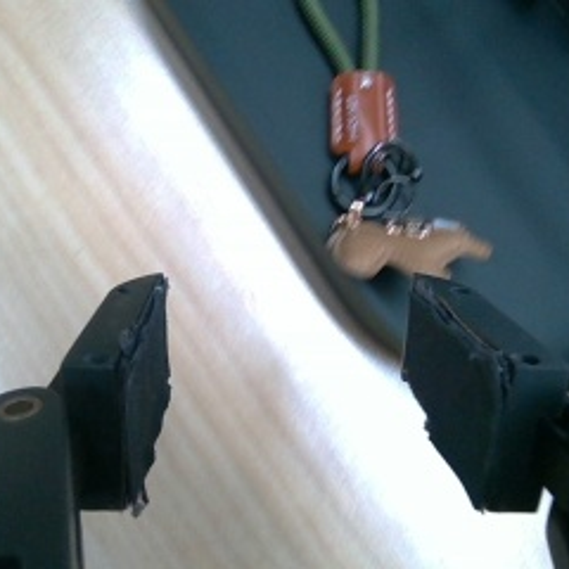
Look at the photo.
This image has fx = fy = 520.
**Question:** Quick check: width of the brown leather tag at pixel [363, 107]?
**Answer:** 0.027 m

